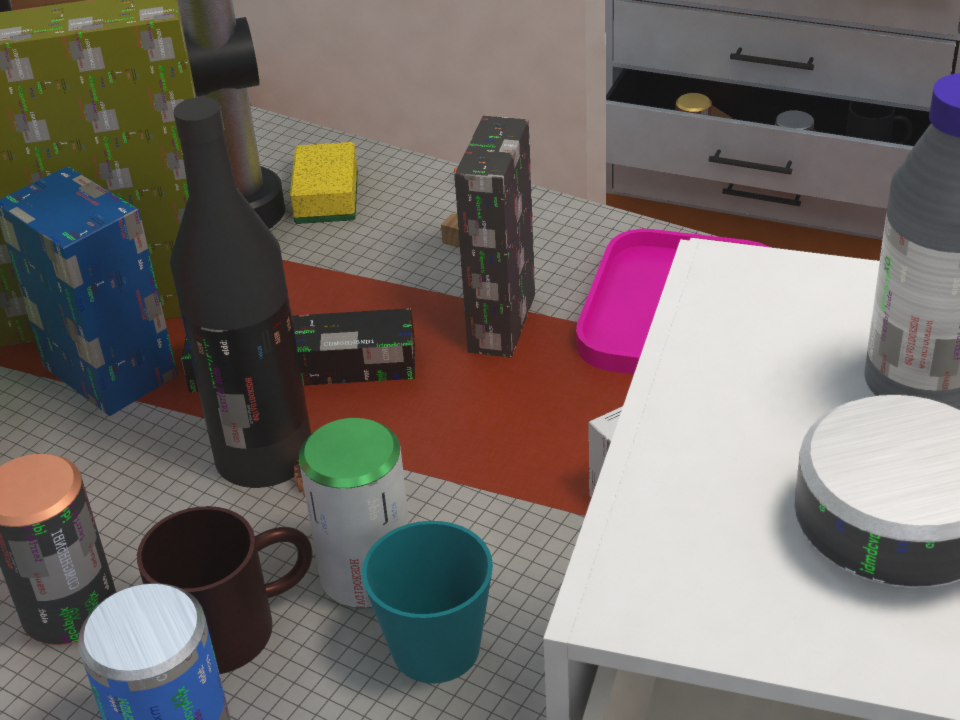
What's the camera depth reading for the can near (50, 547) in inches?
37.8 inches

Give the depth of point (189, 125) relative to the camera. Measure in inches.
37.8 inches

From this vantage point, how far off is point (161, 661) in inches?
34.0 inches

depth of the bottle near (235, 313)
Measure in inches.
40.4 inches

What depth would a depth sensor at the camera report for the box near (88, 288) in inches?
44.6 inches

